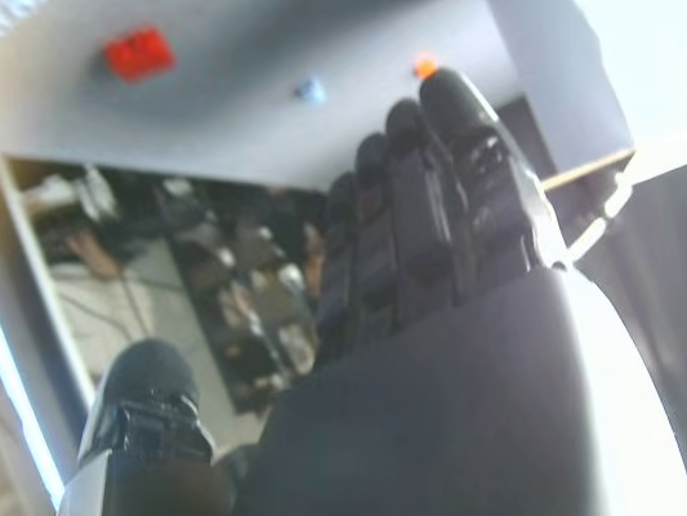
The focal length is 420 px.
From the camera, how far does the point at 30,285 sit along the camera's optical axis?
512 mm

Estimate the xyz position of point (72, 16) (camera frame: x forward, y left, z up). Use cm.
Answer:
(21.7, 13.7, 12.2)

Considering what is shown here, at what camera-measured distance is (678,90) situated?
0.140 meters

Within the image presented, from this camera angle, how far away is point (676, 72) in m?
0.140

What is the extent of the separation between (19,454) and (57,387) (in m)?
0.079

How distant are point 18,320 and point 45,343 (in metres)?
0.039

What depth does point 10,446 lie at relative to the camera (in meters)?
0.423

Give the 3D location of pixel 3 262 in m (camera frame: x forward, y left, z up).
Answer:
(0.496, 0.393, -0.005)

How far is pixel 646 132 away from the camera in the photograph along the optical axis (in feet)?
0.475

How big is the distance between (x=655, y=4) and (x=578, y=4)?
2.5cm

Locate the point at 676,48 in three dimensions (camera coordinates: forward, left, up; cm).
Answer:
(14.0, -11.3, 7.2)

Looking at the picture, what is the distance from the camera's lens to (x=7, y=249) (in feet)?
1.658

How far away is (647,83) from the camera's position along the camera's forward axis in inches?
5.65

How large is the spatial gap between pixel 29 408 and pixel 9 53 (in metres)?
0.385

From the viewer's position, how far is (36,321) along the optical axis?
50.0 cm

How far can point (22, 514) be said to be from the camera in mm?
407
